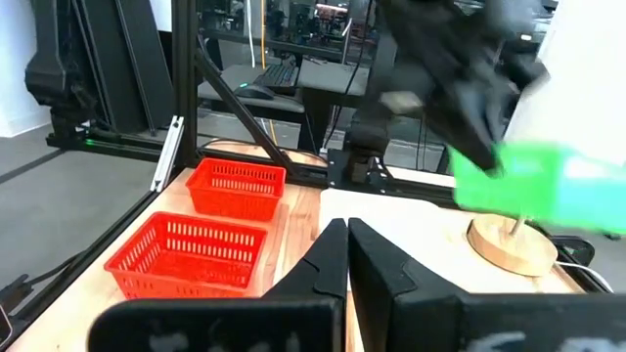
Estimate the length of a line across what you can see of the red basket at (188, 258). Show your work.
True span ≈ 16.5 cm
Edges: (113, 256), (258, 254)
Span in pixels = √((258 - 113)² + (256 - 254)²) = 145 px
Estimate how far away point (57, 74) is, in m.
0.600
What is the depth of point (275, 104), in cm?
109.4
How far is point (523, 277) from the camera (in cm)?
51.8
